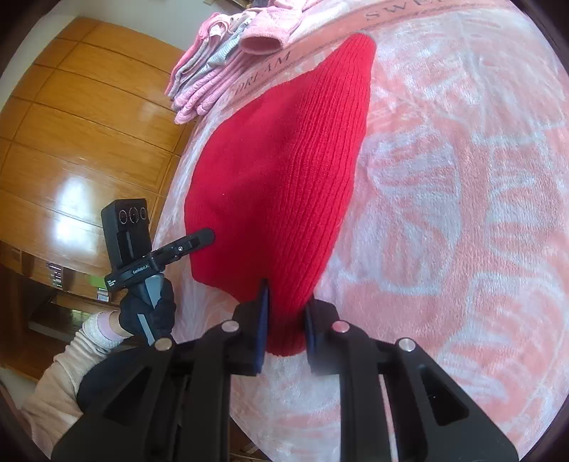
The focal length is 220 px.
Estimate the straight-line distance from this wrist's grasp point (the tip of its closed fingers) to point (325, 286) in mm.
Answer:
38

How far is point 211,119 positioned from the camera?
0.539 metres

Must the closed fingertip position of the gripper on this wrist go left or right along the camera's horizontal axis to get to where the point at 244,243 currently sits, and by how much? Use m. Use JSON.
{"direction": "left", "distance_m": 0.036}

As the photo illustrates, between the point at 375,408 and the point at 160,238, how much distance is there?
68.8cm

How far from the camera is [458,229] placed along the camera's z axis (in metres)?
0.096

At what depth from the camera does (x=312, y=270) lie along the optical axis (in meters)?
0.111

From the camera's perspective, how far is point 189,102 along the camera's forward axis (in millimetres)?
574

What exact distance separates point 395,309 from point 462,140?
120mm

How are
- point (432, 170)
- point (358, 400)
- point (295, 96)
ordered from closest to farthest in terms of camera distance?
point (358, 400) < point (432, 170) < point (295, 96)

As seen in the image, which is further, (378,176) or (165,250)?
(165,250)

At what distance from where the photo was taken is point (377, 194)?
14.3 centimetres

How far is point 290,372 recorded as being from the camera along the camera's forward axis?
15.1 centimetres

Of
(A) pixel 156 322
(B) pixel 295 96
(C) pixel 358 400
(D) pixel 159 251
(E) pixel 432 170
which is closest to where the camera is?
(C) pixel 358 400

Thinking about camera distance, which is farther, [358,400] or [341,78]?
[341,78]

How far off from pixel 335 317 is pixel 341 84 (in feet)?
0.501

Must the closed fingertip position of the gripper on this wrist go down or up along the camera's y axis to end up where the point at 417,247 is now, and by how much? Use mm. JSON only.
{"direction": "up", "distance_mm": 28}

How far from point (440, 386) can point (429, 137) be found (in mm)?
149

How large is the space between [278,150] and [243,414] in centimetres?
26.1

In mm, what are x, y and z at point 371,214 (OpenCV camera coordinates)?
(59, -13, 142)

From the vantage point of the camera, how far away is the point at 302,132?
132 mm

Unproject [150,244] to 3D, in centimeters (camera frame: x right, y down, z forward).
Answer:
(-19.4, 1.7, 26.9)

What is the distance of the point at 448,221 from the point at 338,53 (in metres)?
0.167

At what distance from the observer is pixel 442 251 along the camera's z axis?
102 mm

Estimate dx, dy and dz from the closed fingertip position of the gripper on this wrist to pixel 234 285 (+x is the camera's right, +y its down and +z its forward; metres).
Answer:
(-0.049, 0.013, 0.065)

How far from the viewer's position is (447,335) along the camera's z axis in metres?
0.085

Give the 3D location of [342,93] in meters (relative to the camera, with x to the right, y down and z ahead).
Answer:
(0.040, -0.098, 0.127)
